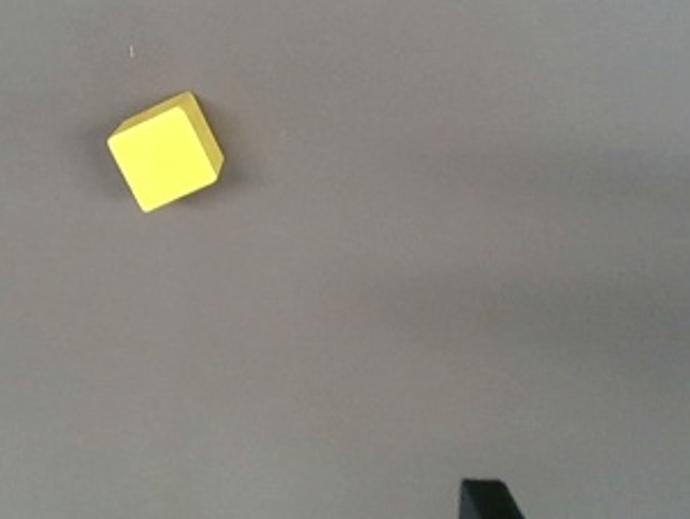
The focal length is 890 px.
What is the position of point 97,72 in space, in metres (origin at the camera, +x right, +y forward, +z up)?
(-0.155, 0.533, 0.117)

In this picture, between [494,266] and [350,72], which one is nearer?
[350,72]

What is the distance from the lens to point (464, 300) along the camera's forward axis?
59.8 centimetres

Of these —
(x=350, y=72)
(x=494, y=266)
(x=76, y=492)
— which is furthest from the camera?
(x=76, y=492)

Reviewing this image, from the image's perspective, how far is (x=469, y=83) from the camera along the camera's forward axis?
1.795 ft

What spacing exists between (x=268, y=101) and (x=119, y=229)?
5.10 inches

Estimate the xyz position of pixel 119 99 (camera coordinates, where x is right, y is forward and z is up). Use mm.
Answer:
(-141, 540, 100)

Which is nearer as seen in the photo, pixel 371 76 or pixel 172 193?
pixel 172 193

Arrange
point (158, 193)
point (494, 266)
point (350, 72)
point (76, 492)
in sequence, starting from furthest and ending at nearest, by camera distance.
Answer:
point (76, 492), point (494, 266), point (350, 72), point (158, 193)

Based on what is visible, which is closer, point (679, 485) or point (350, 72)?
point (350, 72)

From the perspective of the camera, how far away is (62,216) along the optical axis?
0.565 meters

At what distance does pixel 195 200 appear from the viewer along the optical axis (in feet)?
1.855

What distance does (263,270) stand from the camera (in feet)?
1.918

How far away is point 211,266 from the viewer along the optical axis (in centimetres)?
58.2

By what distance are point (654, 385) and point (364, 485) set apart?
0.210m

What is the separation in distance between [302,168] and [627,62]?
0.686 feet

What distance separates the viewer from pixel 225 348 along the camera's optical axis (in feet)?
1.978

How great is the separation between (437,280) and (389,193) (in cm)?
6.8

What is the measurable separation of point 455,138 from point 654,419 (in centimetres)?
24.4

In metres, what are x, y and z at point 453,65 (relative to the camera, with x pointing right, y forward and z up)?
(0.066, 0.543, 0.120)

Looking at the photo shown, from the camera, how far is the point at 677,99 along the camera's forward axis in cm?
55.7

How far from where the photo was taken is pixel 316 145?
1.826ft

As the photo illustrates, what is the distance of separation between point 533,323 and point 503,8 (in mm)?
209
